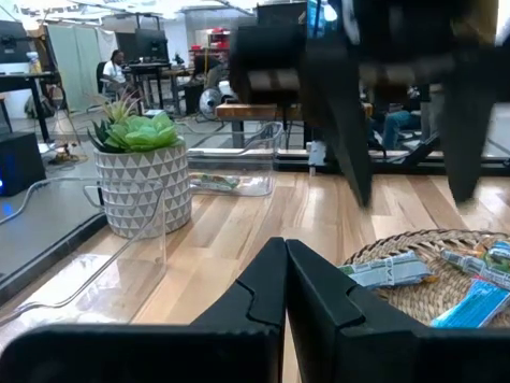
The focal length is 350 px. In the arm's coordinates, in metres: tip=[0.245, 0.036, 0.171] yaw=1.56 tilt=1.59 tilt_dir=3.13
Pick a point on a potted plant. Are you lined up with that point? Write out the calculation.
Potted plant: pixel (140, 145)
Going straight down, the gripper lands: below the picture
Error right in the picture ≈ -0.168 m
Error up in the picture ≈ 0.363 m
Picture right, in the arm's axes = (cos(yaw), sin(yaw)) = (cos(1.56), sin(1.56)) = (0.011, 1.000)
Picture up, in the arm's axes = (-sin(yaw), cos(yaw)) = (-1.000, 0.011)
Move = error right × picture right + error up × picture up = -0.168 × (0.011, 1.000) + 0.363 × (-1.000, 0.011) = (-0.365, -0.164) m
Target = tip + move = (0.245, 0.036) + (-0.365, -0.164) = (-0.120, -0.128) m
Distance to move = √((-0.365)² + (-0.164)²) = 0.400 m
Lined up (within 0.02 m)? 0.400 ≥ 0.02, so no
